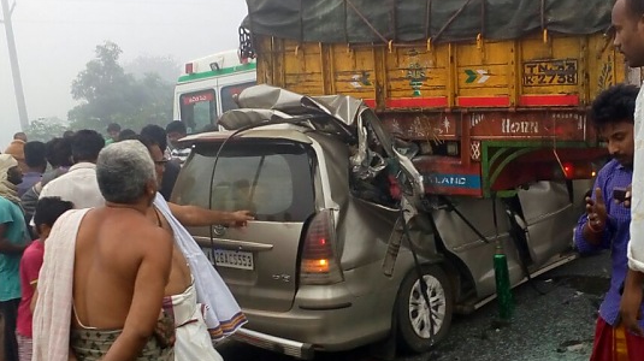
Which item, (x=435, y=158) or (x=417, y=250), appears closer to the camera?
(x=417, y=250)

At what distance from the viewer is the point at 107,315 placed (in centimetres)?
268

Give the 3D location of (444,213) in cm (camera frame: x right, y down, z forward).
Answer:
(97, 26, 538)

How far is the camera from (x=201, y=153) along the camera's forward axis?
5.10 metres

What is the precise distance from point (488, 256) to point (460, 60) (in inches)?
64.8

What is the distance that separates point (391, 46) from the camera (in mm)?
5906

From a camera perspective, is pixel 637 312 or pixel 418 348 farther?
pixel 418 348

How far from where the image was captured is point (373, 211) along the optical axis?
4.67m

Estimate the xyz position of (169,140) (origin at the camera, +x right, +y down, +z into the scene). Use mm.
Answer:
(-2143, -569, 9698)

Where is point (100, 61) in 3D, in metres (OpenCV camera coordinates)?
(-9.70, -5.21, 30.34)

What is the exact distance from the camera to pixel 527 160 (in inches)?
233

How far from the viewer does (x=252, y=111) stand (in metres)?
4.97

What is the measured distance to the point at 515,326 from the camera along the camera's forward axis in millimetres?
5315

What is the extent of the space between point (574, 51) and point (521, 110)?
1.92ft

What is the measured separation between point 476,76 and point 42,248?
3.55 meters

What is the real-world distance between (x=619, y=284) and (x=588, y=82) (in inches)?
101

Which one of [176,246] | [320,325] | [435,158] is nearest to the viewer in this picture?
[176,246]

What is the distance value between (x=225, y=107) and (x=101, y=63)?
2088 centimetres

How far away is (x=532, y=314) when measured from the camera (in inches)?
218

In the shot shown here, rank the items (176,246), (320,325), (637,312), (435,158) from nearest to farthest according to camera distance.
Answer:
(637,312), (176,246), (320,325), (435,158)

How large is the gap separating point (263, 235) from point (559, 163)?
8.40 ft

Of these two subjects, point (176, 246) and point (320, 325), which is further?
point (320, 325)

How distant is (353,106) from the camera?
192 inches
